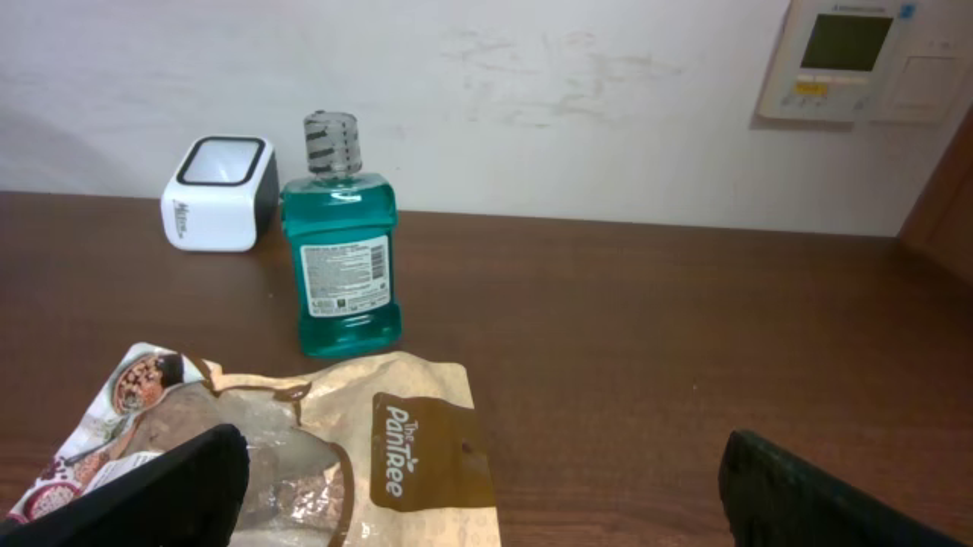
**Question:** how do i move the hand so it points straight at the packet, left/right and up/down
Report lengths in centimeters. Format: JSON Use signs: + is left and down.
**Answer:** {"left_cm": 5.9, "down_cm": 12.7}

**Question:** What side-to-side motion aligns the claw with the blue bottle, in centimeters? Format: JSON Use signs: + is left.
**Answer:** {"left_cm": 9.3}

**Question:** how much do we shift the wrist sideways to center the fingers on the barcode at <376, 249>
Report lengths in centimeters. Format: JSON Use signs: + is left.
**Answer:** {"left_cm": 7.5}

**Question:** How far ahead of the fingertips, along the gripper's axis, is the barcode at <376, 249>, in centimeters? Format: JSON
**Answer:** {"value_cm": 24.7}

